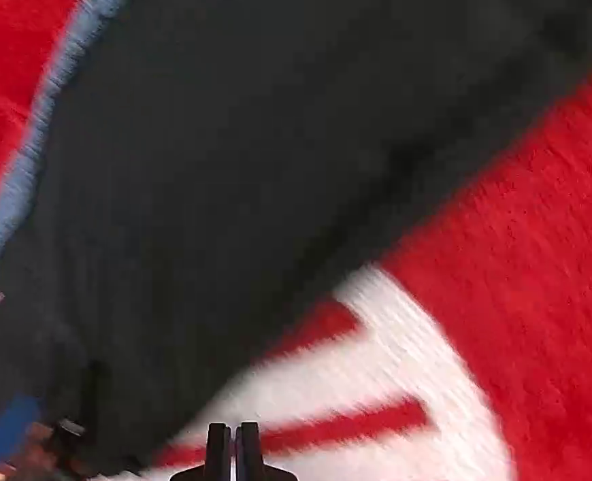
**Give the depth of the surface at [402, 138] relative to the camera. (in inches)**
4.0 in.

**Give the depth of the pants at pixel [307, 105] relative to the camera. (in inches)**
4.6 in.

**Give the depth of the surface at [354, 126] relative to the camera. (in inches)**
4.3 in.

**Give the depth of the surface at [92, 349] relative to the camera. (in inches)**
6.8 in.

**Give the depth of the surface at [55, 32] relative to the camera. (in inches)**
9.7 in.

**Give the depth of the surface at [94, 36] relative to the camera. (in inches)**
6.8 in.

